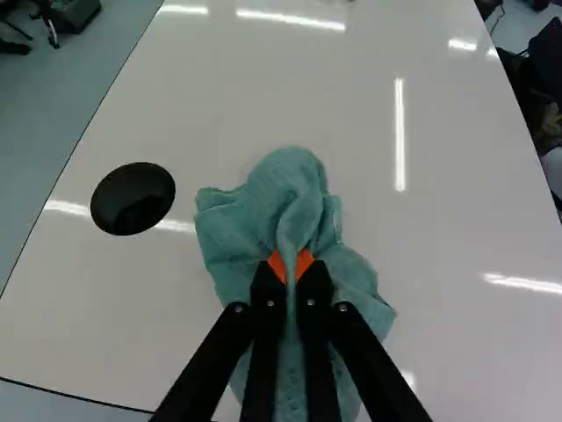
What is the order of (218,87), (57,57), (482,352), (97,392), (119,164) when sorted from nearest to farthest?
1. (97,392)
2. (482,352)
3. (119,164)
4. (218,87)
5. (57,57)

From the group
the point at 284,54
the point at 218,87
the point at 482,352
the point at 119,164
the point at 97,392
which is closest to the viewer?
the point at 97,392

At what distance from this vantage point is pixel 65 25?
140.9cm

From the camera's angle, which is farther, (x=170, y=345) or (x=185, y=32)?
(x=185, y=32)

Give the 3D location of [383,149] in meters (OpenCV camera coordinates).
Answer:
(0.122, -0.090, 0.270)

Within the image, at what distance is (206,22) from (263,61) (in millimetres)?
140

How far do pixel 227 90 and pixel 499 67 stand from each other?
0.450 meters

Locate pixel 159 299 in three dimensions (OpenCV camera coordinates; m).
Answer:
(-0.123, 0.077, 0.200)

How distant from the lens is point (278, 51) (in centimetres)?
32.7

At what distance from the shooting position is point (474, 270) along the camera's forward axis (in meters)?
0.221

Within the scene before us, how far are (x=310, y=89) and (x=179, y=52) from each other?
0.697ft

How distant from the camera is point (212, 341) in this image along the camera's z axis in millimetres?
105

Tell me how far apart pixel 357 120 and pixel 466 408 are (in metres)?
0.326

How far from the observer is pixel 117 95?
28.7cm

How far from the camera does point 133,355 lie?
0.183 meters

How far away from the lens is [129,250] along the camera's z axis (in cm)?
21.5

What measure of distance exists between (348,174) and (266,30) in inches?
11.56

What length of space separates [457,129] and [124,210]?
433 millimetres

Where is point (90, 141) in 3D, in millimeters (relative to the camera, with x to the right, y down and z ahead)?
(-249, -97, 259)

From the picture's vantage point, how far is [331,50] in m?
0.332

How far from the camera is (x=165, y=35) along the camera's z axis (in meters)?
0.333

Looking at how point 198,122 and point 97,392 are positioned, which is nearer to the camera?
point 97,392

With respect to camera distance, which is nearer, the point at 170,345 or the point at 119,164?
the point at 170,345
